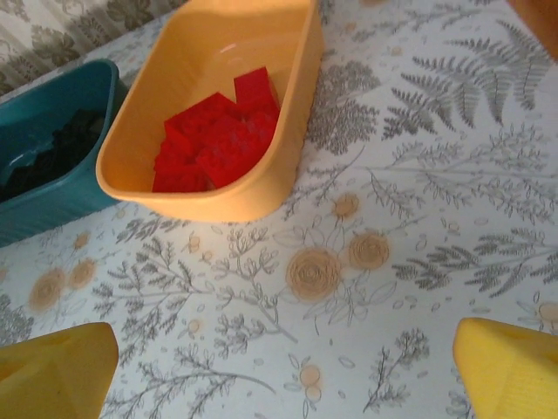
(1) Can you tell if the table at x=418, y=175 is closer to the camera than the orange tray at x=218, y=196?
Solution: no
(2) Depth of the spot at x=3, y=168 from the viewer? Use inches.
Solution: 16.7
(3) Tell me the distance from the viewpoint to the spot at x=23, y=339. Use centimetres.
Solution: 30.1
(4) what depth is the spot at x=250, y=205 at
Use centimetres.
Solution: 23.7
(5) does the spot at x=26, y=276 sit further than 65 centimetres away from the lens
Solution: no
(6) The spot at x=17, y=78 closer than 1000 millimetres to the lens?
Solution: yes
